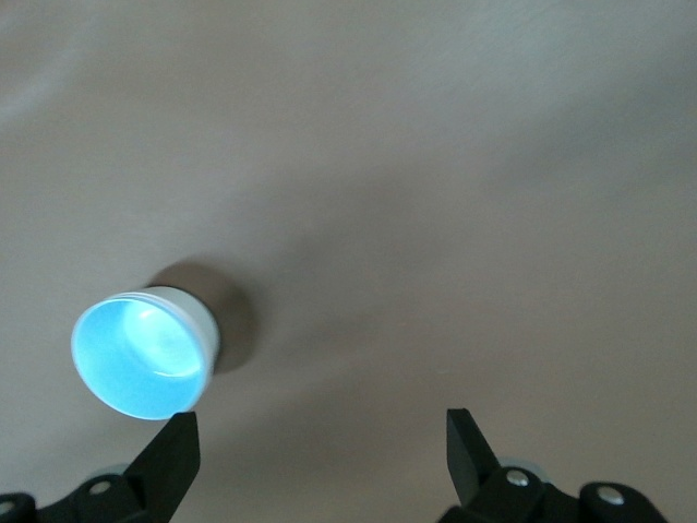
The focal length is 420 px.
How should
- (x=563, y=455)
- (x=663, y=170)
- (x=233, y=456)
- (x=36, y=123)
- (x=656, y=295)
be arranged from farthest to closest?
(x=233, y=456)
(x=563, y=455)
(x=36, y=123)
(x=656, y=295)
(x=663, y=170)

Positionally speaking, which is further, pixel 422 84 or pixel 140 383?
pixel 140 383

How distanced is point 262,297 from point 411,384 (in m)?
0.164

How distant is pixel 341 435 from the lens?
0.431 meters

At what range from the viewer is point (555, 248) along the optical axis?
34.5cm

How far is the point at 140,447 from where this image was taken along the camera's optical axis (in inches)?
18.19

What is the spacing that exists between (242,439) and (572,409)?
1.077 ft

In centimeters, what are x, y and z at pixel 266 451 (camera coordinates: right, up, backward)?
(-8.7, -20.1, -44.6)

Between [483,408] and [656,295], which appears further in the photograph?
[483,408]

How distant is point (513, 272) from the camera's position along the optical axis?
356 millimetres

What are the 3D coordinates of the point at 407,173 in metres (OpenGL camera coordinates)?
(0.048, 0.072, -0.343)

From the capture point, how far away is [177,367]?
392 mm

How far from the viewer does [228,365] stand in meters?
0.421

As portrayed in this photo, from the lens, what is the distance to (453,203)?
0.346 metres

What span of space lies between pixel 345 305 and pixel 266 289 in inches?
2.93

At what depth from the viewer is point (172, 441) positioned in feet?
0.421

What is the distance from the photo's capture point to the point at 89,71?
35.0 centimetres

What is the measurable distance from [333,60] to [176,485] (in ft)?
0.985

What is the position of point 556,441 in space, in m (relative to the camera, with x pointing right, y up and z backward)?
(0.199, -0.172, -0.398)

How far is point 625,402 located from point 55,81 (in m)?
0.574

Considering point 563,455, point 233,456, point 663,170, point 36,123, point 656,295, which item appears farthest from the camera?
point 233,456

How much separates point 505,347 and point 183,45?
372mm

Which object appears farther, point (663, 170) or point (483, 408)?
point (483, 408)
